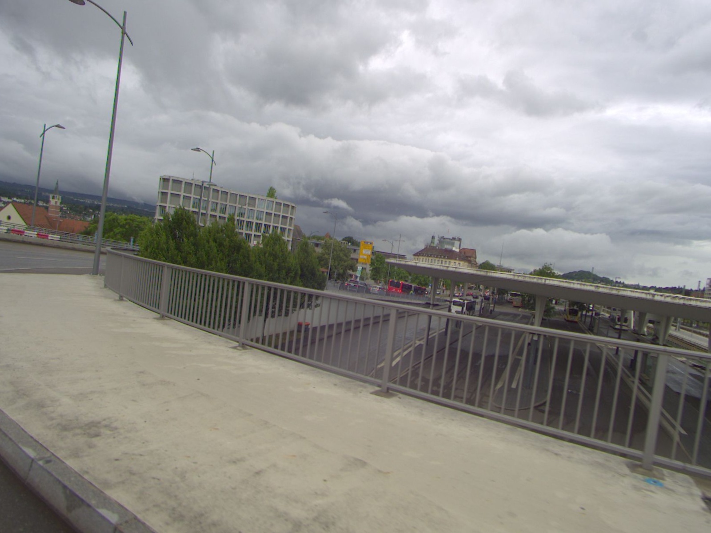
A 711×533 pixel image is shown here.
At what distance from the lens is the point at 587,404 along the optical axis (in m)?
29.2

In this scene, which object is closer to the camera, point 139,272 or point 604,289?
point 139,272

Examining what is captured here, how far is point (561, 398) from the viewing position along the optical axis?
30.1m

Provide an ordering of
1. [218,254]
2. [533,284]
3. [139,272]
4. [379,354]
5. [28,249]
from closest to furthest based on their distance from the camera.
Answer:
[139,272] → [218,254] → [533,284] → [28,249] → [379,354]

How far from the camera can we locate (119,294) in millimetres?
10008

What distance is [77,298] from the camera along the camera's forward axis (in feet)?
31.9

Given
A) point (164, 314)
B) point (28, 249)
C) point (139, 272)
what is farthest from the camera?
point (28, 249)

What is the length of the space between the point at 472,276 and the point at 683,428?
15442 millimetres

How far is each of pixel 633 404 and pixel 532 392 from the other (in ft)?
25.8

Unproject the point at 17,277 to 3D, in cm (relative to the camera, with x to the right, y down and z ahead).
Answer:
(-927, 30, 1244)

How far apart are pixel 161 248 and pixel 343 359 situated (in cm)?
1806

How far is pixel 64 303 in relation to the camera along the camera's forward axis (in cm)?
890

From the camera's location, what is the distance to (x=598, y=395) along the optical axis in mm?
32487

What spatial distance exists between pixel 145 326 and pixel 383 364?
27.0 meters

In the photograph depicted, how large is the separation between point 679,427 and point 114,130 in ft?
108

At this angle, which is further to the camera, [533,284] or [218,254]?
[533,284]

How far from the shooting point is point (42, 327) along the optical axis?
21.4 ft

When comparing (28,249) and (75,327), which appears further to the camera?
(28,249)

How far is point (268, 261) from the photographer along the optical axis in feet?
98.7

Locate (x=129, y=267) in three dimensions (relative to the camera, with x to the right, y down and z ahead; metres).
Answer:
(-4.80, 0.02, 9.53)

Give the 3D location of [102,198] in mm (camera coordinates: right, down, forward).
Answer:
(-8485, -2178, 15152)

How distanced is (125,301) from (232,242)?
15700 mm

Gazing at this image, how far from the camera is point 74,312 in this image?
7917 millimetres
